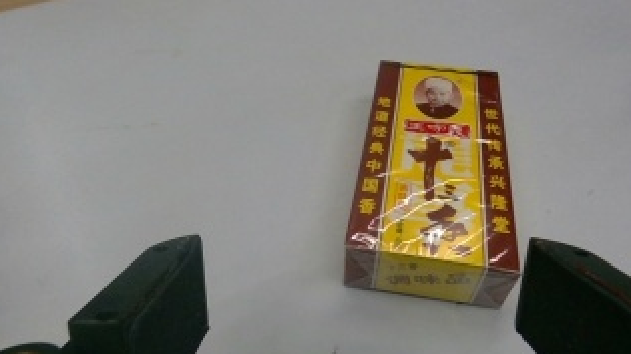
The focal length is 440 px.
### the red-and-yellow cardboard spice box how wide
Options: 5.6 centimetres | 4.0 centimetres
5.6 centimetres

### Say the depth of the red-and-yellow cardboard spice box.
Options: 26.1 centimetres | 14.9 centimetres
14.9 centimetres

